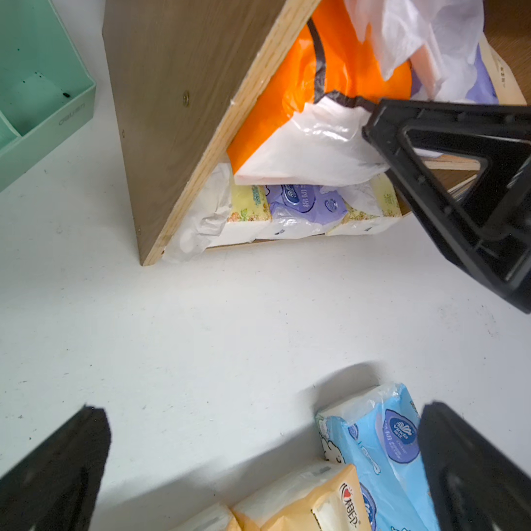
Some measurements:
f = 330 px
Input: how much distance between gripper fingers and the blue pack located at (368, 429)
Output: approx. 26.5 cm
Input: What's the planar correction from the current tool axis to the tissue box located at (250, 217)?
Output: left: 1.4 cm / down: 3.0 cm
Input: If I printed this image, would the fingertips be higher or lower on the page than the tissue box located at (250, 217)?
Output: lower
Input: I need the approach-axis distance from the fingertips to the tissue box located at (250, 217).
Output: approx. 19.9 cm
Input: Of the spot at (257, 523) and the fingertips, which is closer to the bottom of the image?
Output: the spot at (257, 523)
